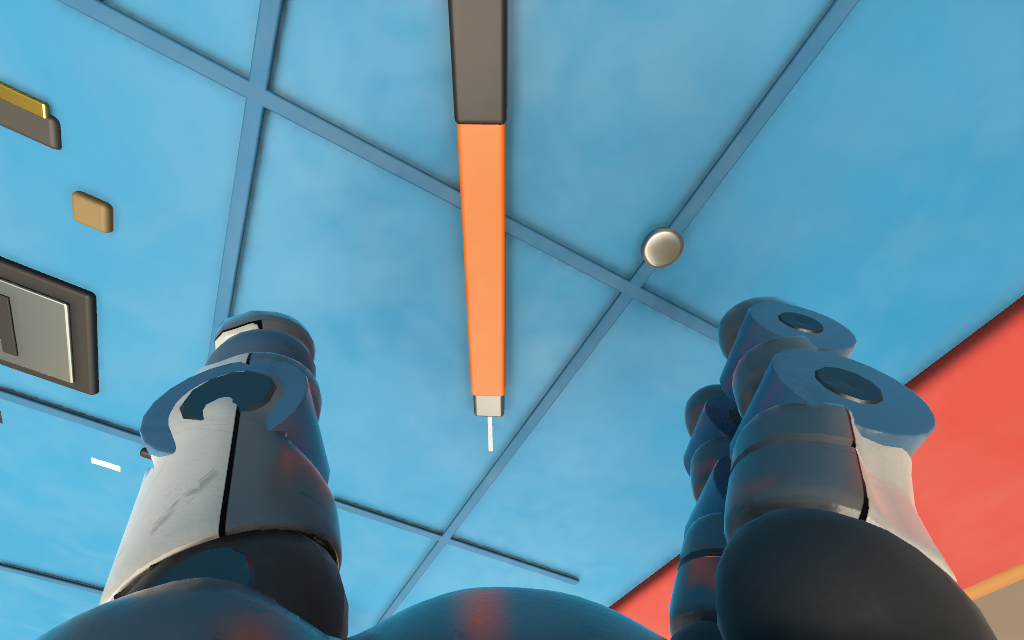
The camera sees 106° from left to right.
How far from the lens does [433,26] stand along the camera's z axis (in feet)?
0.39

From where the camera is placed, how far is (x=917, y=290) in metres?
0.16

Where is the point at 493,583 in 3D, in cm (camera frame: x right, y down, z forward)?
(-1.3, 18.8, 27.6)

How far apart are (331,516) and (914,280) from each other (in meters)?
0.22

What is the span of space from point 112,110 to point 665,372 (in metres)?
0.24

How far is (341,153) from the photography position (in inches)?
5.44

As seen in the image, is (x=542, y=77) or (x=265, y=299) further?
(x=265, y=299)

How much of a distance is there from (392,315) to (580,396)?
0.10 m

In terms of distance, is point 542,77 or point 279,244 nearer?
point 542,77

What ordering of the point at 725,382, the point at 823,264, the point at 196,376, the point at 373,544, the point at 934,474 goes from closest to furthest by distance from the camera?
the point at 196,376 < the point at 725,382 < the point at 823,264 < the point at 934,474 < the point at 373,544

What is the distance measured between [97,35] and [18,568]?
39.4cm

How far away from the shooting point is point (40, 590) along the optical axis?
11.96 inches

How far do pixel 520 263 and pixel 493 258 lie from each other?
1.3 centimetres

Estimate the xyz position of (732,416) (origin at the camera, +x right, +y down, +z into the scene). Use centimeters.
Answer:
(5.9, 2.6, 10.4)

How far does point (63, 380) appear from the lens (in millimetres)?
189

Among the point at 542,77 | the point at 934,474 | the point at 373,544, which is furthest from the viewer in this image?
the point at 373,544

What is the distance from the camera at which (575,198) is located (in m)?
0.14

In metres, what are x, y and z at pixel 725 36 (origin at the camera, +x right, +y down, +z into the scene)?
(0.065, -0.087, 0.118)

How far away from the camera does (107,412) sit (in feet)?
0.67

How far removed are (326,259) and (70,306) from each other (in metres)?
0.12

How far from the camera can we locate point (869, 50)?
11.9 cm

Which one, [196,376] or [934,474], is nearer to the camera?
[196,376]

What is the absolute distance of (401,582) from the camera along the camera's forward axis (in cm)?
28.0
